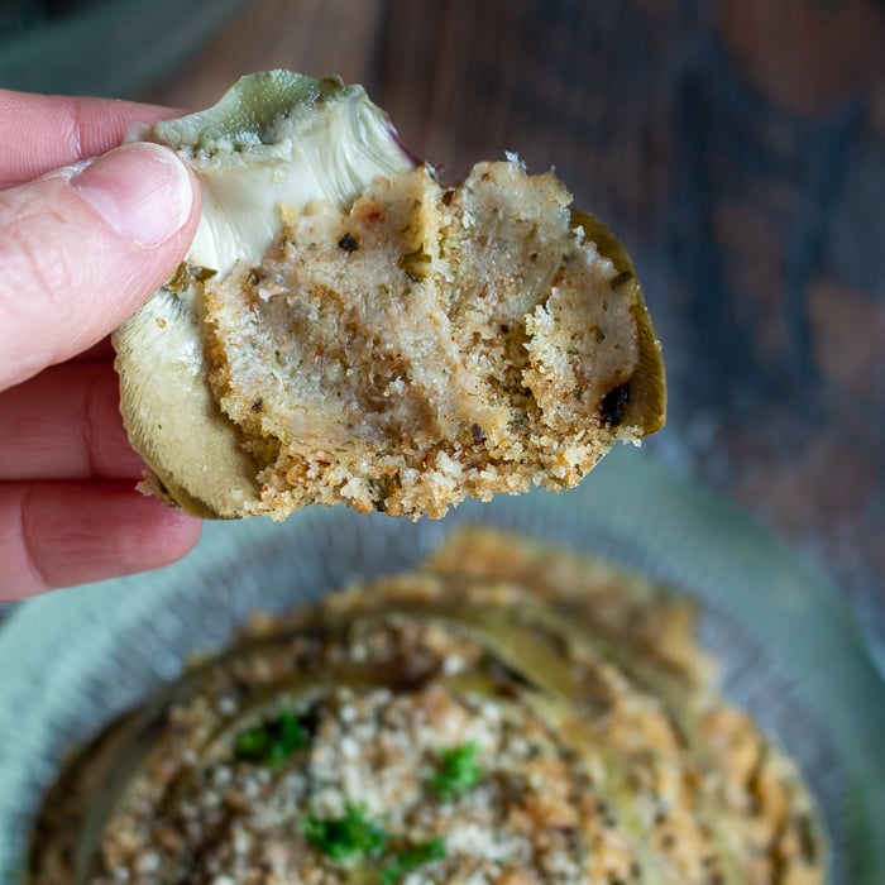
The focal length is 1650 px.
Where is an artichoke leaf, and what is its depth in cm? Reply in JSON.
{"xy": [231, 230], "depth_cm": 17.5}
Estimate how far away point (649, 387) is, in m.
0.169
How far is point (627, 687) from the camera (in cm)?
25.2
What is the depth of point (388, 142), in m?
0.175
